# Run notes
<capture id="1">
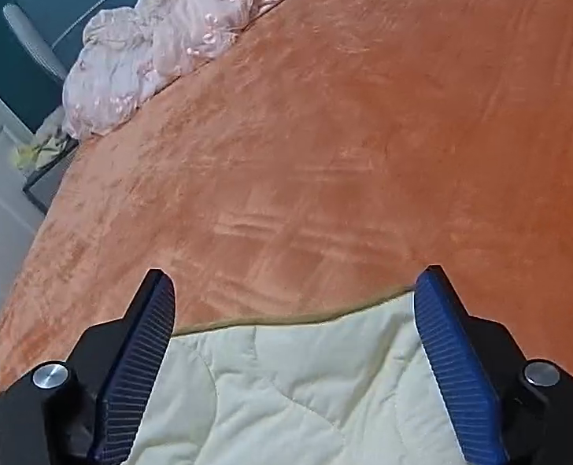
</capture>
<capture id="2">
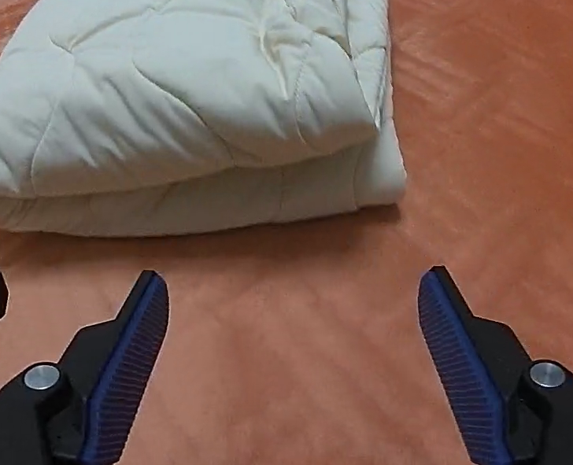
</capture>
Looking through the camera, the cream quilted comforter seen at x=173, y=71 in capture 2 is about 7.7 inches away.
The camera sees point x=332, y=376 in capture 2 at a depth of 8.1 inches.
